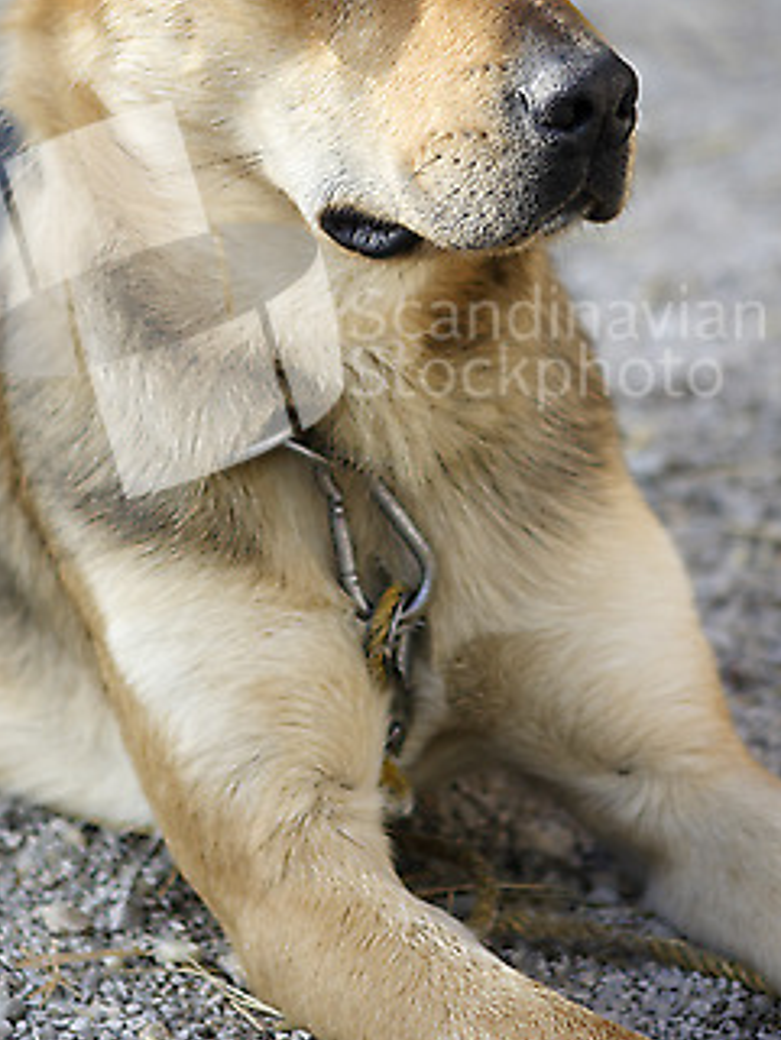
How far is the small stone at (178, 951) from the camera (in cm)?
309.2
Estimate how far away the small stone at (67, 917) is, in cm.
318.2
